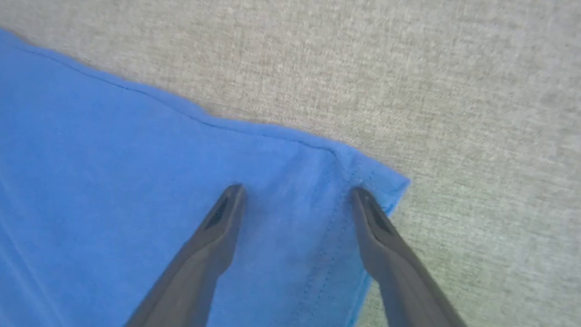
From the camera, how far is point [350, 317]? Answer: 9.6 centimeters
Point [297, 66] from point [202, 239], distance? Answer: 6.5 centimeters
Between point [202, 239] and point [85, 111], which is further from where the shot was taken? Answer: point [85, 111]
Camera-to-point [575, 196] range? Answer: 8.2 centimeters
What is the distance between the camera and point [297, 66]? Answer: 9.4 centimeters
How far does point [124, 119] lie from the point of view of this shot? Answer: 10.9 centimeters
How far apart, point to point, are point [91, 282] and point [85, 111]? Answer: 7.7 centimeters
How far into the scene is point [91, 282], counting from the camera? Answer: 11.8 centimeters
